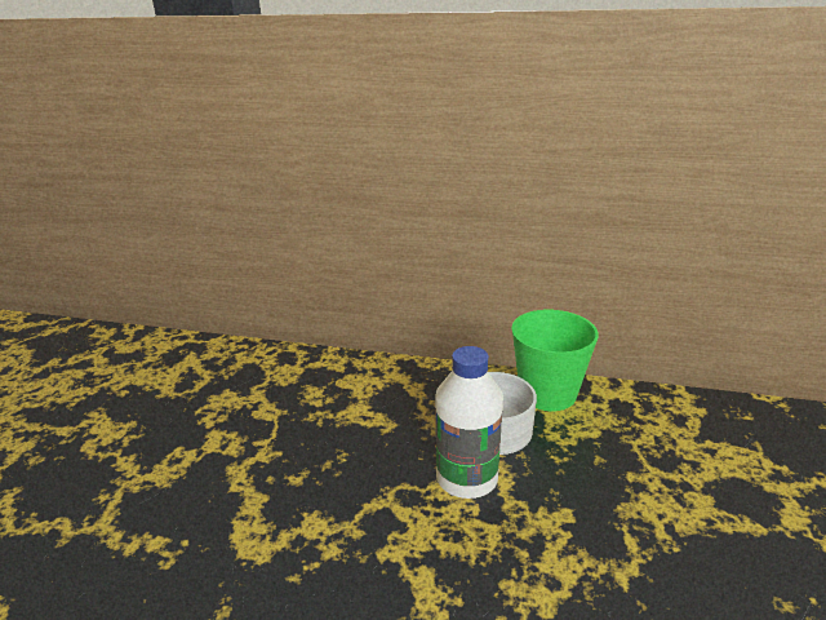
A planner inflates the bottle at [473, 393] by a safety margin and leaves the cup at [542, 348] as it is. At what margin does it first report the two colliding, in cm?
around 8.5 cm

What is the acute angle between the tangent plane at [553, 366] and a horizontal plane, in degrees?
around 81 deg

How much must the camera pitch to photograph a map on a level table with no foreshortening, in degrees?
around 61 deg

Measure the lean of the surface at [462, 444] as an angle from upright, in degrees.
around 0 deg

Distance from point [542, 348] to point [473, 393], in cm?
around 21.5 cm

